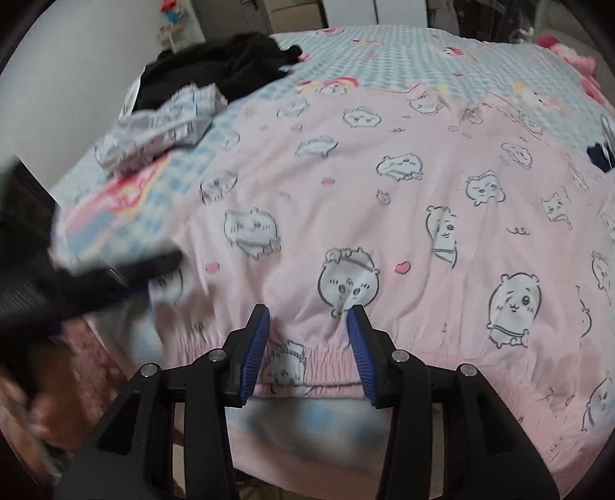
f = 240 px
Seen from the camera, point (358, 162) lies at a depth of 182 millimeters.
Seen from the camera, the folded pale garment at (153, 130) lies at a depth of 264 millimeters.
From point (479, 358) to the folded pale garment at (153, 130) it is 434 millimeters.
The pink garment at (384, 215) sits 148 millimeters from the camera.
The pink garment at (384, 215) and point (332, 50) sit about 679 millimeters from each other.
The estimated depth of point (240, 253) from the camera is 155 millimeters.
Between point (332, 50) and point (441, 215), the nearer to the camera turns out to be point (441, 215).
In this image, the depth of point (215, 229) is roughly 172 millimeters.
